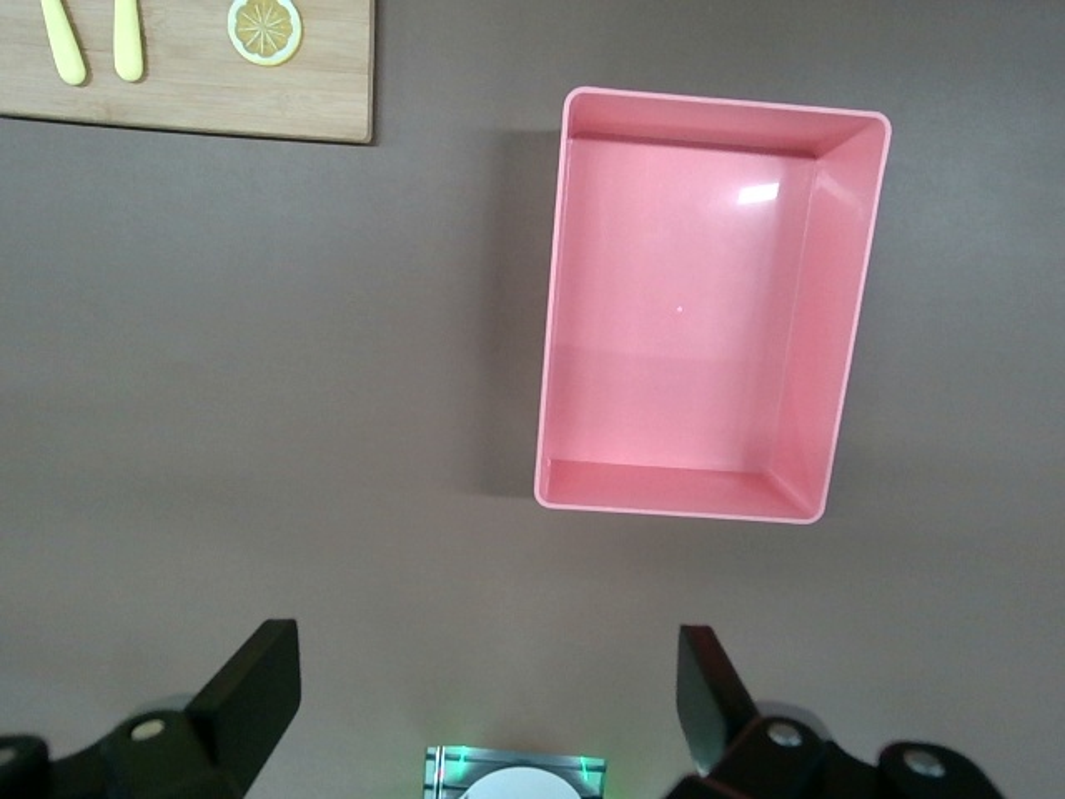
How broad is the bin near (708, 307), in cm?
I'd estimate 25.0cm.
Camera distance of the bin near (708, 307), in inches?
22.9in, roughly.
